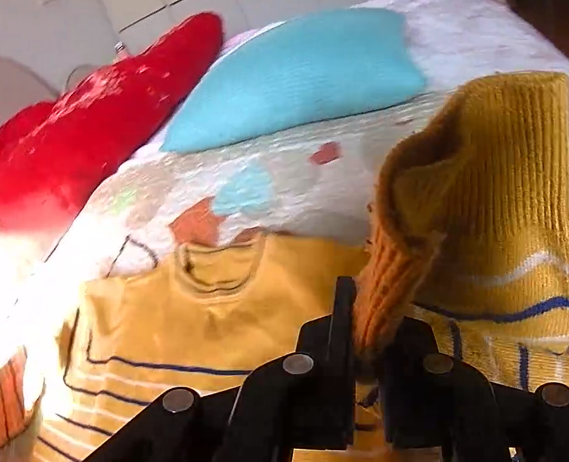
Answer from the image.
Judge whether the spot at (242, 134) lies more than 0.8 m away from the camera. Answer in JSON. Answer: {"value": false}
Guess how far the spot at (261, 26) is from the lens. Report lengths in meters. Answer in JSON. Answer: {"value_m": 1.93}
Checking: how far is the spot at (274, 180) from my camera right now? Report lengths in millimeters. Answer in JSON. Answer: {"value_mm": 507}
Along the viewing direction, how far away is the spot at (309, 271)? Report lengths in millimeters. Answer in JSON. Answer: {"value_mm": 347}
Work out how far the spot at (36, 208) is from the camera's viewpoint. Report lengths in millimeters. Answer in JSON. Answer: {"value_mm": 602}
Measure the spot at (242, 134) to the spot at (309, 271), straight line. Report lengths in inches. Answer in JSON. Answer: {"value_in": 12}
